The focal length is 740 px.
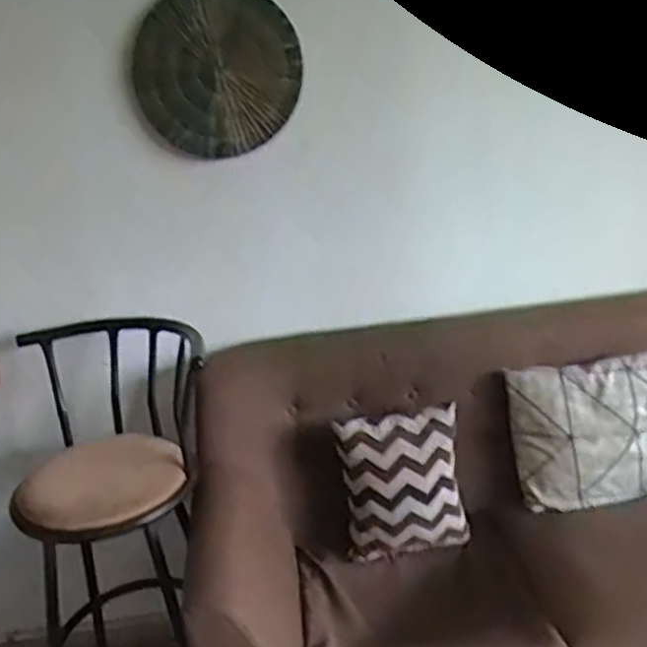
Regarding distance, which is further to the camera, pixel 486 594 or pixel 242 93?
pixel 486 594

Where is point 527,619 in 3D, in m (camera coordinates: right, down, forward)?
(0.457, 0.666, 1.689)

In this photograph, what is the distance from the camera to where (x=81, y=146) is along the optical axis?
5.170 feet

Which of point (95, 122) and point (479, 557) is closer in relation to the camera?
point (95, 122)

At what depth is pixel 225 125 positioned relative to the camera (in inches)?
61.32

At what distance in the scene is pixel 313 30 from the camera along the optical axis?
5.064 ft

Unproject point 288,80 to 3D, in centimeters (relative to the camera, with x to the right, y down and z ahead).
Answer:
(-7.5, -51.4, 157.6)

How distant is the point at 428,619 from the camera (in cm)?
170.6

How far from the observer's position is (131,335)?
1.663 m

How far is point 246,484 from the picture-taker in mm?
1696

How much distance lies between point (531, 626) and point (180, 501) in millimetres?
836

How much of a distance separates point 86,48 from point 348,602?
126.0 cm

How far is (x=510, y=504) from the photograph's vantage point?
1.751 m

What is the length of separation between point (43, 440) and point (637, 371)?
145.7cm

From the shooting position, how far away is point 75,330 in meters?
1.640

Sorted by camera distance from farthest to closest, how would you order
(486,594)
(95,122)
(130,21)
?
(486,594), (95,122), (130,21)

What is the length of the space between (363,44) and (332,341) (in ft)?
2.148

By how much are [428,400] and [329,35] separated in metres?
0.831

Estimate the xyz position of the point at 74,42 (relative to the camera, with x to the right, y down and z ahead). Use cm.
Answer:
(-44.9, -50.6, 132.8)

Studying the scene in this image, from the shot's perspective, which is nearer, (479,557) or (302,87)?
(302,87)

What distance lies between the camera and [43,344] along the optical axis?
162.6 cm

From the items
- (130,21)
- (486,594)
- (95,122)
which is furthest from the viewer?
(486,594)

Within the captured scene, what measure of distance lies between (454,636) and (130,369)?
3.112ft
